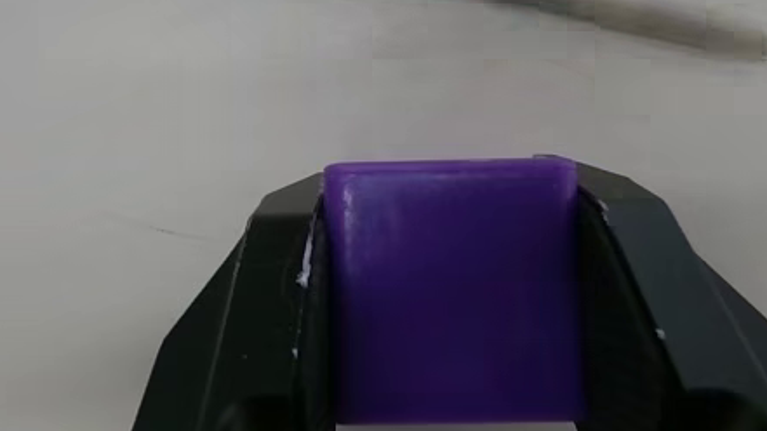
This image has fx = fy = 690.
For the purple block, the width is 1.1 inches.
